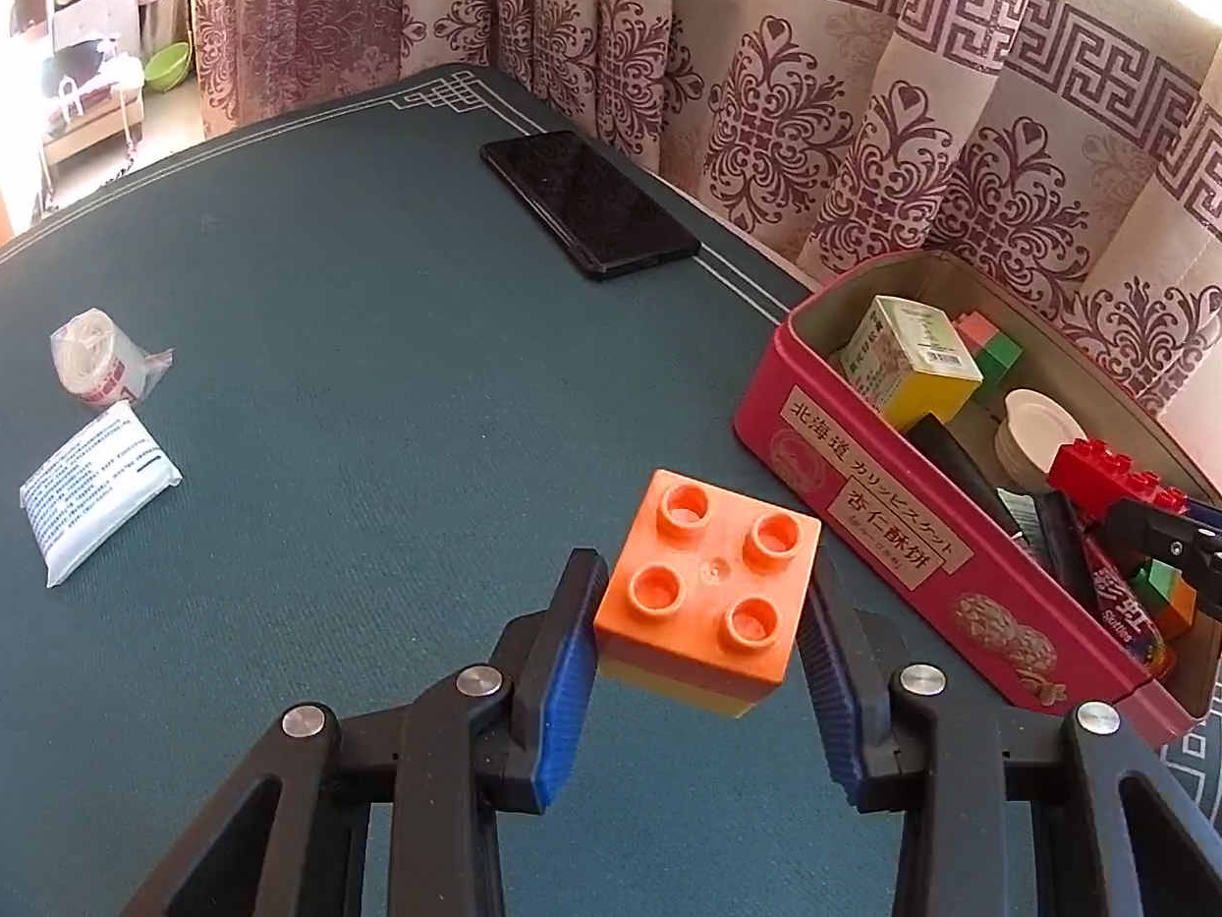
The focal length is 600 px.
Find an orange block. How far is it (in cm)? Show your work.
Position in the image: (708, 584)
Edge pixels: (616, 567), (799, 625)
Span in the image = √((799 - 616)² + (625 - 567)²) = 192 px
Physical span ≈ 3.0 cm
Distance = focal length × physical span / span in the image = 600 × 3.0 / 192 = 9.4 cm
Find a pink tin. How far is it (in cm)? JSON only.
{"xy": [899, 542], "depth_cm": 21.7}
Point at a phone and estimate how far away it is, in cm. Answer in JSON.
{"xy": [589, 200], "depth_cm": 35.5}
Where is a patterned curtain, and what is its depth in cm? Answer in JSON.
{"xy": [803, 49], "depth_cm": 29.4}
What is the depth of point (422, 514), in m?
0.207
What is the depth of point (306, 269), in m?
0.274
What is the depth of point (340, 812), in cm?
5.4
